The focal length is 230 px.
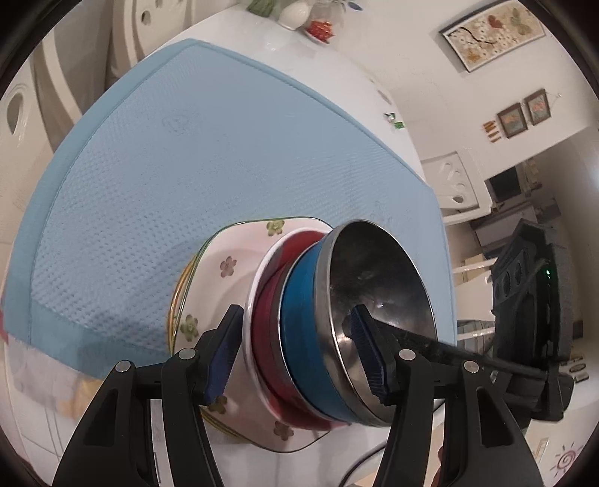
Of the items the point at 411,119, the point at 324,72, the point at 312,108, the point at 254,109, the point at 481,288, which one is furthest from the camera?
the point at 411,119

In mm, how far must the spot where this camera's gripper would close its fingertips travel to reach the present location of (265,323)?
24

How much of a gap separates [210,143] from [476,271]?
125.5 cm

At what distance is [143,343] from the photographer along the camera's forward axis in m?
0.133

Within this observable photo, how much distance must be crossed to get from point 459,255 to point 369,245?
380.7 cm

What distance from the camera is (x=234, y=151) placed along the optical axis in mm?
233

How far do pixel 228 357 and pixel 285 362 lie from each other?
2.9cm

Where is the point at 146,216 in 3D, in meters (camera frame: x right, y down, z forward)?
(-0.127, -0.028, 0.163)

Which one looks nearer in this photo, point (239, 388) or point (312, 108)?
point (239, 388)

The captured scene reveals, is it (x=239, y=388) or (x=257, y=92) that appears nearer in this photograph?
(x=239, y=388)

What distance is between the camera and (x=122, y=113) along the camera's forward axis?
162mm

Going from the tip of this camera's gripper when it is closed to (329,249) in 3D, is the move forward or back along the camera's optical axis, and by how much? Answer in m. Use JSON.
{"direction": "back", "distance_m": 0.023}

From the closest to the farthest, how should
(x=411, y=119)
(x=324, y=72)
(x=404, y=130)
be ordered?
(x=324, y=72)
(x=404, y=130)
(x=411, y=119)

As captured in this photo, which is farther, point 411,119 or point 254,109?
point 411,119

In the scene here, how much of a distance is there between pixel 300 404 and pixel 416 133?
4.192 ft

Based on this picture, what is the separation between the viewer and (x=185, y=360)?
2.66 inches

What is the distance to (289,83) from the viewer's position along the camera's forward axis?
1.123 feet

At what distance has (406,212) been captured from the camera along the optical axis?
42.0 centimetres

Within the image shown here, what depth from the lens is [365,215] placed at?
331mm

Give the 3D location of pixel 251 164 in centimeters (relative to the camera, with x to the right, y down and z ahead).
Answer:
(-5.1, -9.6, 24.1)

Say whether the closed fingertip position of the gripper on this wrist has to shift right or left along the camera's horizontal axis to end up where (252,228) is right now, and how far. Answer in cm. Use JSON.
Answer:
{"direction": "left", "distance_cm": 3.3}

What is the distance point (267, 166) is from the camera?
9.97 inches

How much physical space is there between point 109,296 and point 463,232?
15.848ft

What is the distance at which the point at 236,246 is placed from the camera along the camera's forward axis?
155 mm

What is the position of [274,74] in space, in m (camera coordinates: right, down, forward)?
(-0.040, -0.321, 0.329)

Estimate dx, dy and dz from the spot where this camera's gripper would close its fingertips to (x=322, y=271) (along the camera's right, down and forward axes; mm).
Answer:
(12, -25, -30)

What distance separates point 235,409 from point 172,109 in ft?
0.972
